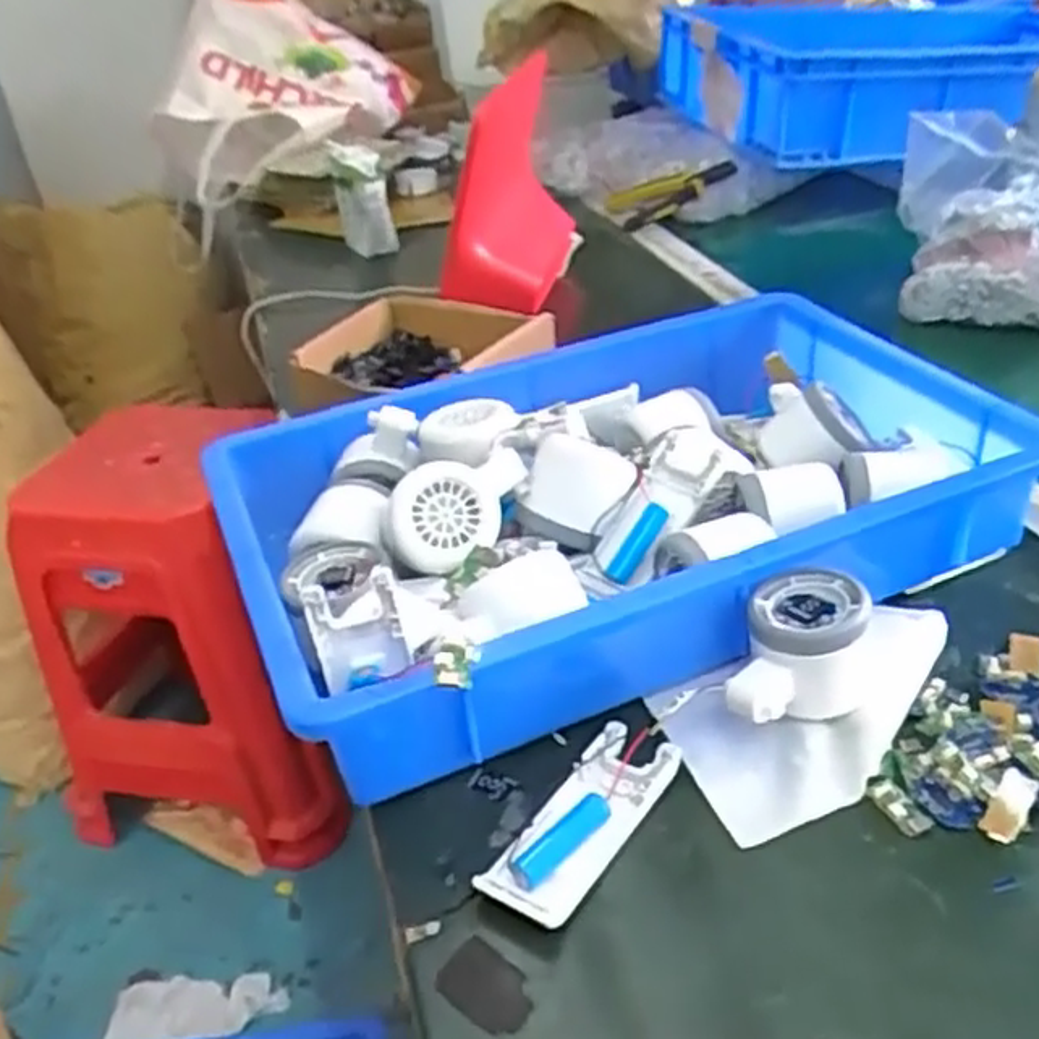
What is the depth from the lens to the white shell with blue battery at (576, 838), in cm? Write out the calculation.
Edges: (667, 741), (517, 913)
True span across the line of sight ≈ 10.0 cm
Span in pixels = √((667 - 517)² + (913 - 741)²) = 228 px
Focal length ≈ 1010 px
Distance from the camera = focal length · true span / span in pixels = 1010 · 10.0 / 228 = 44.3 cm
